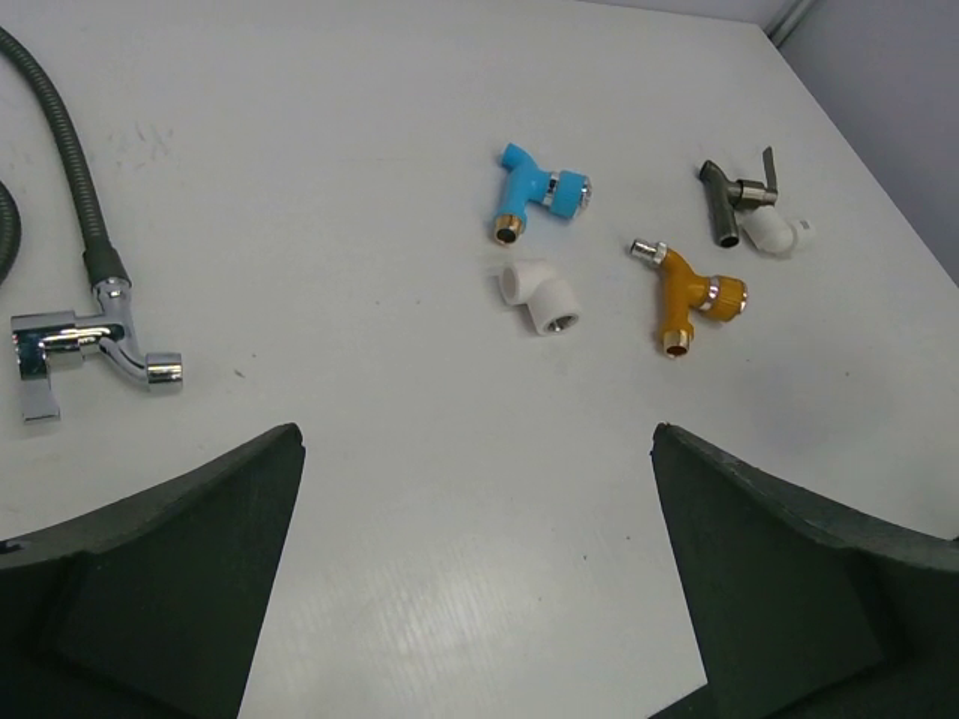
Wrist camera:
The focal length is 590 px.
**Question:** Towing the faucets at 523,189 and the chrome fitting at 90,337 away from the lens together, is the chrome fitting at 90,337 the trailing one?
**Answer:** yes

**Question:** Imagine showing someone this image flipped left-to-right; which object would they see farther left, the faucets at 523,189 or the chrome fitting at 90,337?
**Answer:** the faucets

**Question:** Keeping the faucets at 523,189 visible while masking the chrome fitting at 90,337, from which side of the image should a card slide in: left or right?
**Answer:** left

**Question:** Using a heat-style depth colormap where near is light and far is dark, would the chrome fitting at 90,337 or the faucets at 523,189 be the darker patch? Answer the faucets at 523,189 or the chrome fitting at 90,337.
**Answer:** the faucets

